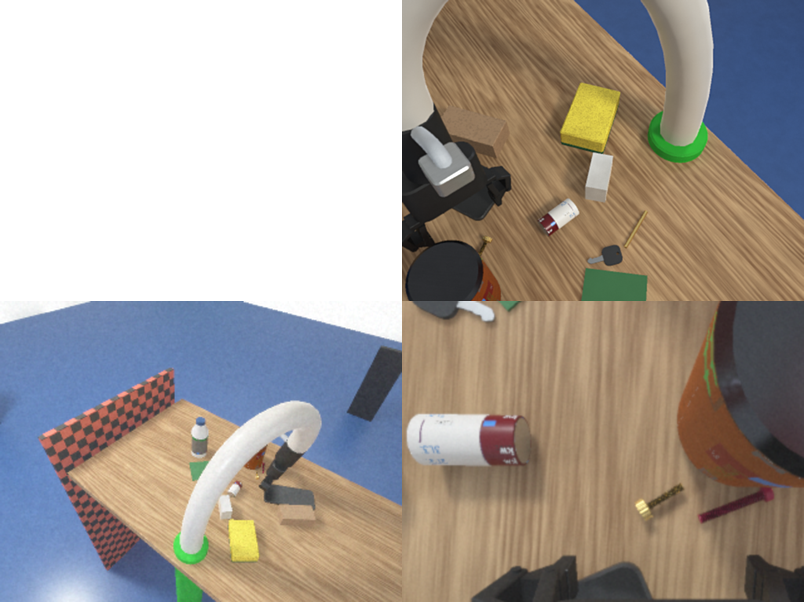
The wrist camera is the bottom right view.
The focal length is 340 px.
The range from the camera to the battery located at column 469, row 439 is 0.178 m.
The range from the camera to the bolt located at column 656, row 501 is 0.180 m.
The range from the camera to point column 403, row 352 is 0.215 m.
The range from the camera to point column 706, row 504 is 0.184 m.
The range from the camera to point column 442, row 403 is 0.210 m.
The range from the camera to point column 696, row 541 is 0.182 m.
